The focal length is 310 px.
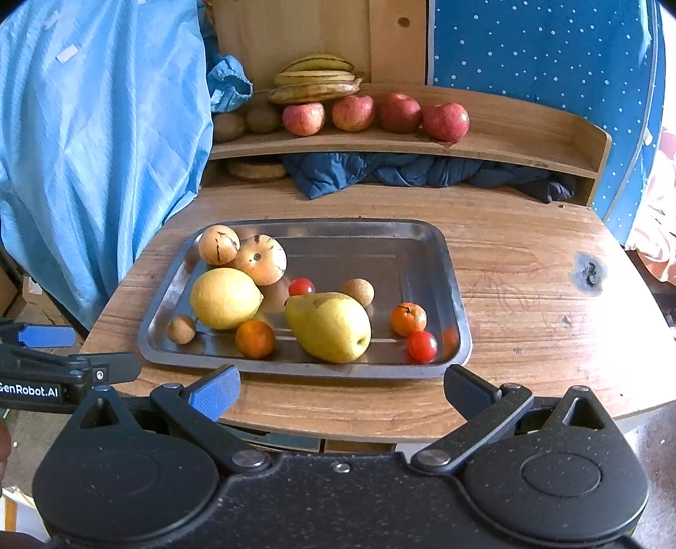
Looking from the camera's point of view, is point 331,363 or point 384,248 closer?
point 331,363

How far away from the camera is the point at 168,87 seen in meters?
0.361

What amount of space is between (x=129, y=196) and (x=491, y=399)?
42.3 centimetres

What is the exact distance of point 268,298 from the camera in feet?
1.025

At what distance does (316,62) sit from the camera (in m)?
0.410

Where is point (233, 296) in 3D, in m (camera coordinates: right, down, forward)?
(-0.092, 0.004, 0.260)

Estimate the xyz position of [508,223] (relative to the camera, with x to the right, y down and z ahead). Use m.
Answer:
(0.231, -0.094, 0.388)

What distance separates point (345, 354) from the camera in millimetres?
232

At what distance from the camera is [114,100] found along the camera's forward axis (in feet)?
0.903

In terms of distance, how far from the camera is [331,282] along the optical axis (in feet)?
1.071

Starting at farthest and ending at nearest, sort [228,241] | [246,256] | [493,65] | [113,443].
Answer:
[493,65]
[228,241]
[246,256]
[113,443]

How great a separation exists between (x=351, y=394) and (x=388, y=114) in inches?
15.69

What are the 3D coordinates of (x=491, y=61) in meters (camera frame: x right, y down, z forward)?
(0.250, -0.380, 0.377)

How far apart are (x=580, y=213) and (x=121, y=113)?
0.701m

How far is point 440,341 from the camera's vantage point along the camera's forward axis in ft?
0.878

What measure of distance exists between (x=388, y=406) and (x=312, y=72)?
18.57 inches

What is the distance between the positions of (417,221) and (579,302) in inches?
8.70

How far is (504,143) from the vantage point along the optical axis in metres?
0.426

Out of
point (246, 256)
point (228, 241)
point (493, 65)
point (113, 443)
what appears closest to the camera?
point (113, 443)

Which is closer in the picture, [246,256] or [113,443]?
[113,443]

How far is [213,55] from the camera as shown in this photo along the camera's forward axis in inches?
16.53

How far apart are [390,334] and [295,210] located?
9.35 inches

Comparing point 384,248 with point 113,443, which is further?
point 384,248
